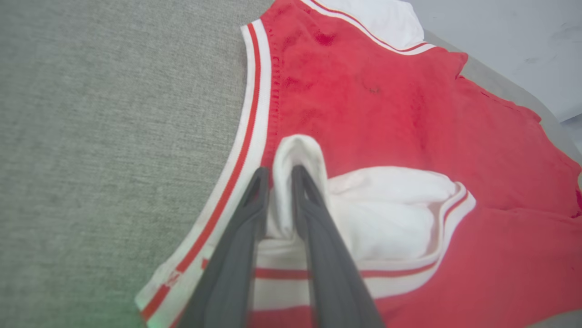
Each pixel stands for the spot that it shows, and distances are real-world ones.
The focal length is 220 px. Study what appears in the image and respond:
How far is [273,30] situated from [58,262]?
0.16 m

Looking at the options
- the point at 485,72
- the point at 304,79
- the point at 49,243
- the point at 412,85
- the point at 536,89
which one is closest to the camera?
the point at 49,243

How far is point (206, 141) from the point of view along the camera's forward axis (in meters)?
0.11

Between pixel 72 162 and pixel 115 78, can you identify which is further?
pixel 115 78

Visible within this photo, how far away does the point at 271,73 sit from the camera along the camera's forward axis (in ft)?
0.45

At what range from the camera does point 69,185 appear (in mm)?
85

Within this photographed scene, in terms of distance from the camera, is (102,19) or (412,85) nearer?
(102,19)

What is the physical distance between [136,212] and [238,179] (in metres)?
0.04

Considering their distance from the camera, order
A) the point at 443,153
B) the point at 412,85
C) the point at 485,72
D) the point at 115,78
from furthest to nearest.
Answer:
1. the point at 485,72
2. the point at 412,85
3. the point at 443,153
4. the point at 115,78

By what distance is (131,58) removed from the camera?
0.390 ft

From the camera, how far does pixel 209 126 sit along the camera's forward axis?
0.12 metres

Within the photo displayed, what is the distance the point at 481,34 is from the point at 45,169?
77.7 centimetres

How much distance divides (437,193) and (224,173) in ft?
0.40

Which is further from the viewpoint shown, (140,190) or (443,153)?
(443,153)

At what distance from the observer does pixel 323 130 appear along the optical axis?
133mm

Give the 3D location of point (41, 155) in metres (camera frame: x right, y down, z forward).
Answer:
(-0.101, 0.000, 0.086)

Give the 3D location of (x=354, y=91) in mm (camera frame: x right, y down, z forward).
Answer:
(47, -46, 160)

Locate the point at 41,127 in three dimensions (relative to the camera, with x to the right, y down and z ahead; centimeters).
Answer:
(-10.6, -1.2, 9.0)

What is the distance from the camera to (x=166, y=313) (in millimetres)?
78

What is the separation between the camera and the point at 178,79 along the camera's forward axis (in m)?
0.12

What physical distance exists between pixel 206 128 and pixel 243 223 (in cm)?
6.4

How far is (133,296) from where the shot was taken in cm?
8.0
